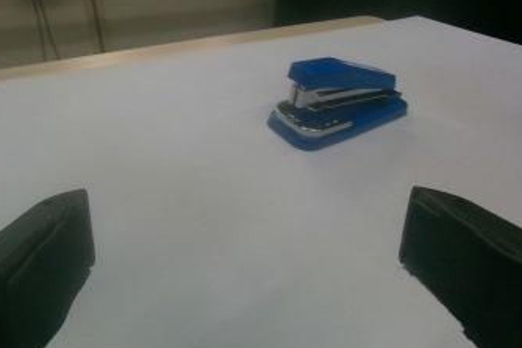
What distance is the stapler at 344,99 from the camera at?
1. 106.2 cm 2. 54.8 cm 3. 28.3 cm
3
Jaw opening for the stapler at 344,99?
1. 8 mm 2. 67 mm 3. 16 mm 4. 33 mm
2
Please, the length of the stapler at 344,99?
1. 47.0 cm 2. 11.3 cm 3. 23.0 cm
2
